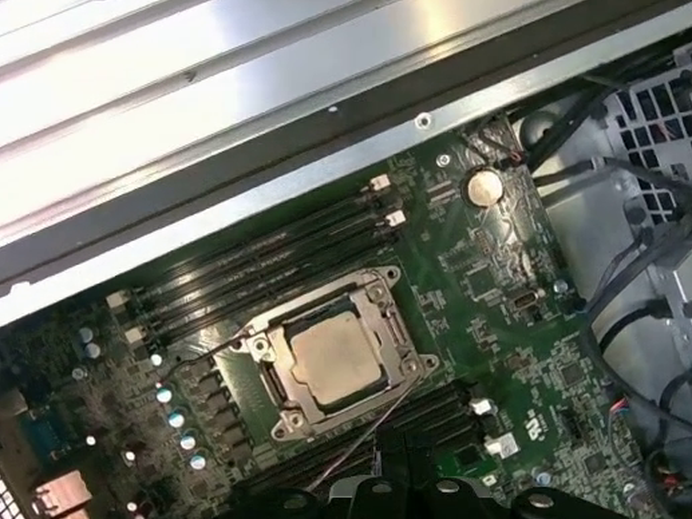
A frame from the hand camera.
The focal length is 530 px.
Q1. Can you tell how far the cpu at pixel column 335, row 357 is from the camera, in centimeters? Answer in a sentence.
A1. The cpu at pixel column 335, row 357 is at a depth of 29.2 cm.

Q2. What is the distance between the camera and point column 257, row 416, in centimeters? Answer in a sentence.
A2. The estimated depth of point column 257, row 416 from the camera is 30.0 cm.

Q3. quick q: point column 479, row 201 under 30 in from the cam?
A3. Yes.

